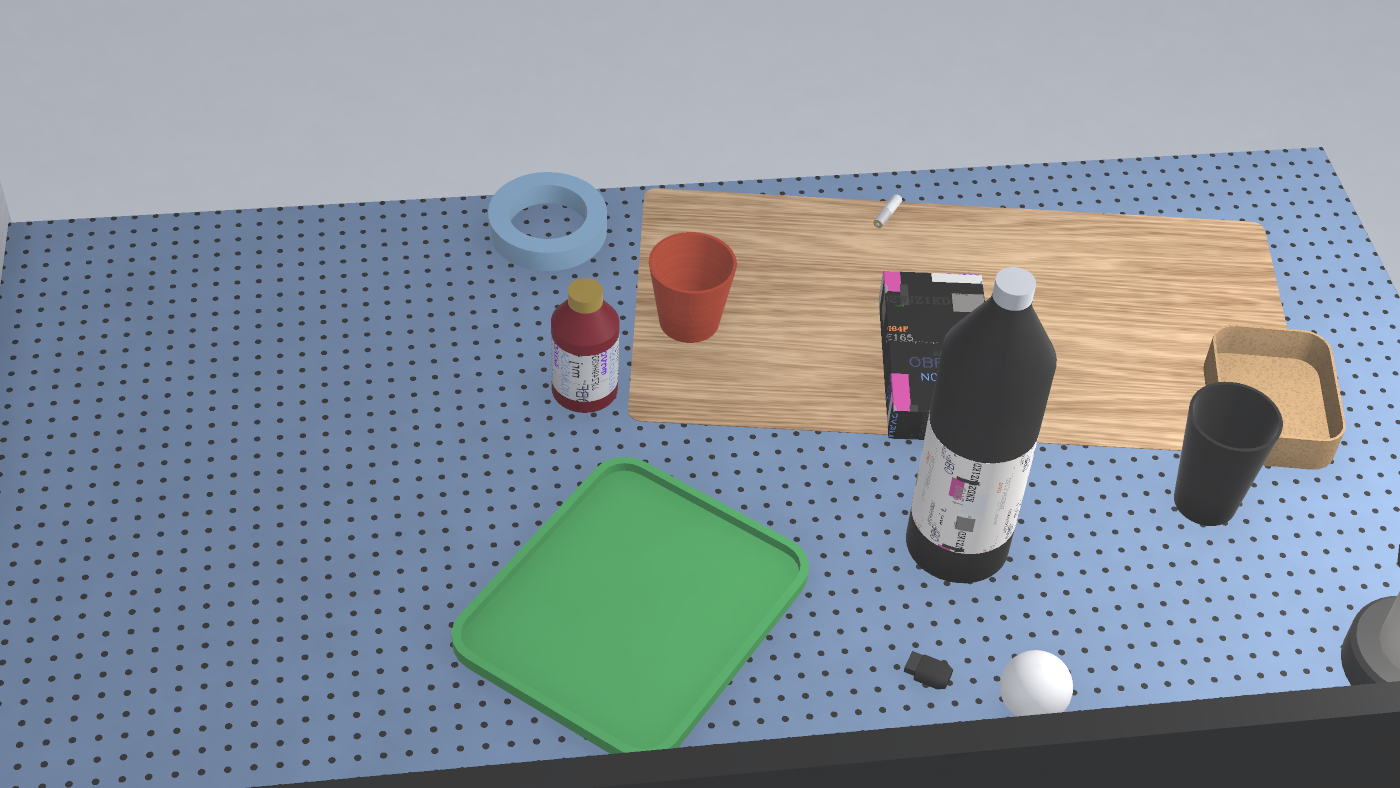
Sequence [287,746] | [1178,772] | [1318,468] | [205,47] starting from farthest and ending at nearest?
[205,47] > [1318,468] > [287,746] > [1178,772]

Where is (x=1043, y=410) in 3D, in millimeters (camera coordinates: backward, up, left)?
(-1583, -13, -266)

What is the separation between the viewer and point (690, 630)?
1.660 meters

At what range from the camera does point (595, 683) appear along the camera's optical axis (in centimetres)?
162.2

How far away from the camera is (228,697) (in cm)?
160.1

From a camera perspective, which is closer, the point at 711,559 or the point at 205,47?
the point at 711,559

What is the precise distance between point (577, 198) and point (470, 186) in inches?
50.06

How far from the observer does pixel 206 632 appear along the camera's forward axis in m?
1.641

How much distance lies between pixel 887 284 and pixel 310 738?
0.675 m

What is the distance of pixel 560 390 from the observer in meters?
1.809

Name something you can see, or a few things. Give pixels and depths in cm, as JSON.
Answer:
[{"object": "cup", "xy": [691, 284], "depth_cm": 190.2}]

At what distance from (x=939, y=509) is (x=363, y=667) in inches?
18.84

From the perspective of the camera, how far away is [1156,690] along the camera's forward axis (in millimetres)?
1646

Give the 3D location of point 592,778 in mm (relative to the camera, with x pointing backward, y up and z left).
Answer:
(-1103, -207, 58)

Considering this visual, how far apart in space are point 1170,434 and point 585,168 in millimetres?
1602

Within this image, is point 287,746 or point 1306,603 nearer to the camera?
point 287,746

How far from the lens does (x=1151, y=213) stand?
2031 millimetres

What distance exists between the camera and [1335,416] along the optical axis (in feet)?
5.979
